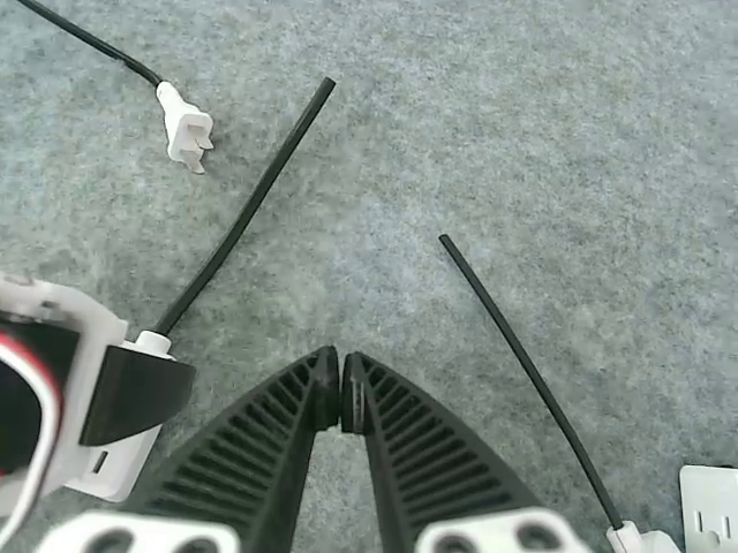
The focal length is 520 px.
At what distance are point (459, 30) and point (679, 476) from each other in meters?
0.243

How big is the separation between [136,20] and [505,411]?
257 mm

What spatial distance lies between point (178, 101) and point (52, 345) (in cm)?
15.1

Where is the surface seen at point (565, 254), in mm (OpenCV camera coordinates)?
(87, -11, 243)

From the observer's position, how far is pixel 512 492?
8.4 cm

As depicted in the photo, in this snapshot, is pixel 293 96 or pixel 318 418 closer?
pixel 318 418

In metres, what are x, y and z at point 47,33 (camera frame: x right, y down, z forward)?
(-0.161, -0.118, 0.251)

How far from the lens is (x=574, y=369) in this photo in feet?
0.727

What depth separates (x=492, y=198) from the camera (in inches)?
9.83

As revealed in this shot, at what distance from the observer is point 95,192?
223mm

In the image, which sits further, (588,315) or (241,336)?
(588,315)

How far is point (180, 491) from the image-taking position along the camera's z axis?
86 millimetres

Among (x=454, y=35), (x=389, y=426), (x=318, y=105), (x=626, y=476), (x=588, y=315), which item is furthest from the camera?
(x=454, y=35)

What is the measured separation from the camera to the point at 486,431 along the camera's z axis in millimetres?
207

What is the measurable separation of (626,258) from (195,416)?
202 millimetres

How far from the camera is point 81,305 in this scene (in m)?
0.117

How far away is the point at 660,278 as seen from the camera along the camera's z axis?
0.245 m

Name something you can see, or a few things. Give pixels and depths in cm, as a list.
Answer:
- loose plug (186, 126): 22.1 cm
